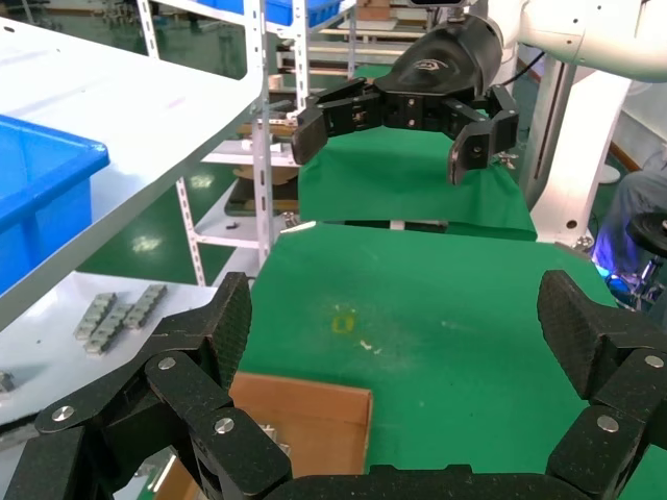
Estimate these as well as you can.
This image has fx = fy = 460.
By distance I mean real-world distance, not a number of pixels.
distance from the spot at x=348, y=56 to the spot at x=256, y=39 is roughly 189.6 cm
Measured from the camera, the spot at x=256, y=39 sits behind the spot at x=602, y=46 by 16.1 cm.
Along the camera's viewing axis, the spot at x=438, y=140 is 136.4 cm out.
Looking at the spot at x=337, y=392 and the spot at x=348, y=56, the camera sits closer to the spot at x=337, y=392.
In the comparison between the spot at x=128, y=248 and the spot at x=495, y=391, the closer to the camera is the spot at x=495, y=391.
